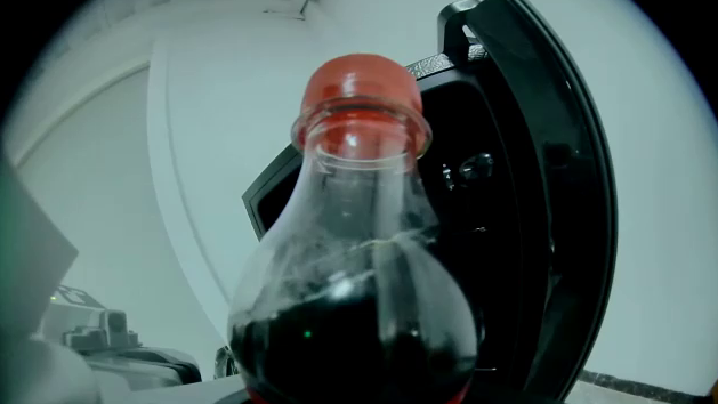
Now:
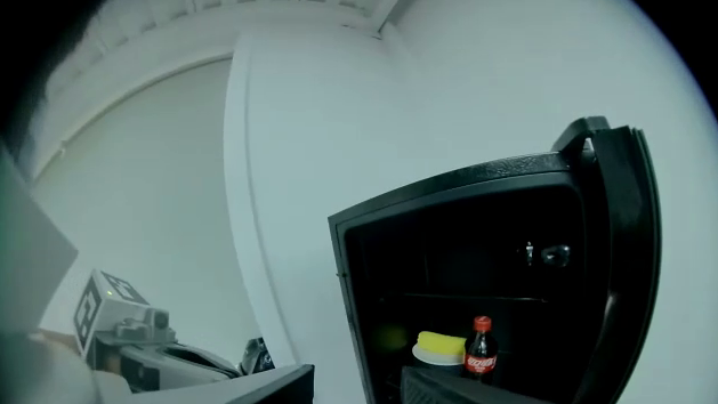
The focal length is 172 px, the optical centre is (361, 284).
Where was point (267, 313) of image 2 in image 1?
[221, 316]
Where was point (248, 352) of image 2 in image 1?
[217, 361]
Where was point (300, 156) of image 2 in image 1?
[226, 148]
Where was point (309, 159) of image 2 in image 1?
[235, 148]
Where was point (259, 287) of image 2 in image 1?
[207, 290]
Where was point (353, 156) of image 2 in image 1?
[281, 137]
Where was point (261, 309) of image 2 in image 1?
[215, 314]
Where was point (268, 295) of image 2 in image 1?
[218, 297]
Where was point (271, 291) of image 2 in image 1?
[219, 292]
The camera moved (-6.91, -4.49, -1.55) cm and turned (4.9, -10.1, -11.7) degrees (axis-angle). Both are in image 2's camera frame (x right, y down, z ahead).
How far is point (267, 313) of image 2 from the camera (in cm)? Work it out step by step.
In image 1: (221, 316)
Lens distortion: too large to triangulate
Depth by eye: about 63.8 cm
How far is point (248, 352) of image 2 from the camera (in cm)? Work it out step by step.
In image 1: (217, 361)
Lens distortion: too large to triangulate
Depth by eye: about 77.0 cm
